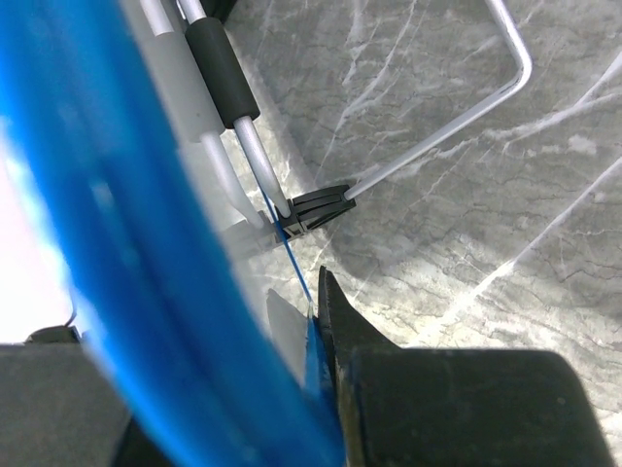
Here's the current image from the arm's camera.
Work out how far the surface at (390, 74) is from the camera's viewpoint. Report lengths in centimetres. 17.3
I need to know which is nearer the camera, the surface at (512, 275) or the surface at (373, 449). surface at (373, 449)
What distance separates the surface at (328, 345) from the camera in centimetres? 7.7
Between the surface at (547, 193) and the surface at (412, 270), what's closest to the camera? surface at (547, 193)
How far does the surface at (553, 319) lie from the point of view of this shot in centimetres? 15.1
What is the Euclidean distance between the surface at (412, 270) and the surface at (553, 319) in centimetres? 6.5
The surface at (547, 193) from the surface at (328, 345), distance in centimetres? 11.1
